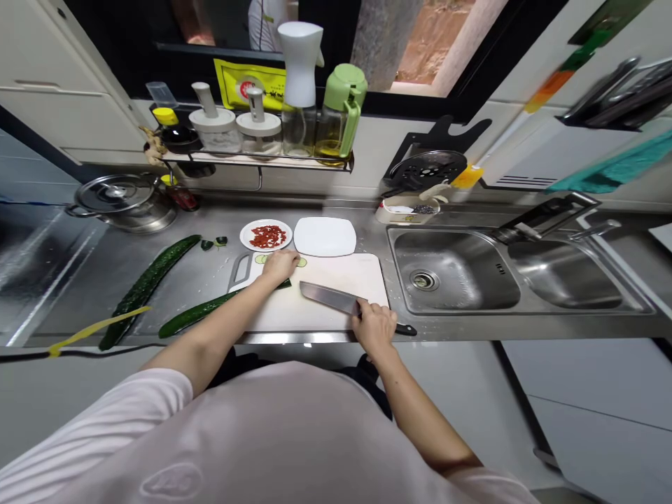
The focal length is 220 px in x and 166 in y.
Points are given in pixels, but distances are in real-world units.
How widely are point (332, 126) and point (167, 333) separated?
628mm

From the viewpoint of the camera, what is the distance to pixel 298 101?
0.34 meters

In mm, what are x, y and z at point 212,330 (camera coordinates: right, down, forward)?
(-182, 151, 315)

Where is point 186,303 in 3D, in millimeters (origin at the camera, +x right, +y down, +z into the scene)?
(-358, 165, 508)

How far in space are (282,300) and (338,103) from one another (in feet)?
1.70

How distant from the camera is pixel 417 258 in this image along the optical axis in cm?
90.4

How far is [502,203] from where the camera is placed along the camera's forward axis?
822 millimetres

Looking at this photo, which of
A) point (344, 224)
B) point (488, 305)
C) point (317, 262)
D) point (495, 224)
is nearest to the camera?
point (317, 262)

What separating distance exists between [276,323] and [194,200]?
52.9cm

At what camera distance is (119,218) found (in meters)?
0.52

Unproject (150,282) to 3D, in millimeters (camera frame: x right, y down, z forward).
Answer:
(-438, 95, 493)

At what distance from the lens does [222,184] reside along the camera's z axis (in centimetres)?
65.7

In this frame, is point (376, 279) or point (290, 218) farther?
point (290, 218)

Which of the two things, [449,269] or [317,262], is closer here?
[317,262]

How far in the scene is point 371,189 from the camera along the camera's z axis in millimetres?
690

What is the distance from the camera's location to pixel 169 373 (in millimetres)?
234

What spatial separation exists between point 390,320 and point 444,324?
0.671 feet

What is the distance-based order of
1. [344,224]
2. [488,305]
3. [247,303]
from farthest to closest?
[488,305]
[344,224]
[247,303]

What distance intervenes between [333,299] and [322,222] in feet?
0.97

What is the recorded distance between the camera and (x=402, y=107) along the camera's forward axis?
556 mm

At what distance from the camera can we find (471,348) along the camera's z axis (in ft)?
4.56

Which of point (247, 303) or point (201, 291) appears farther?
point (201, 291)

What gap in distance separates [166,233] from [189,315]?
37.2 cm
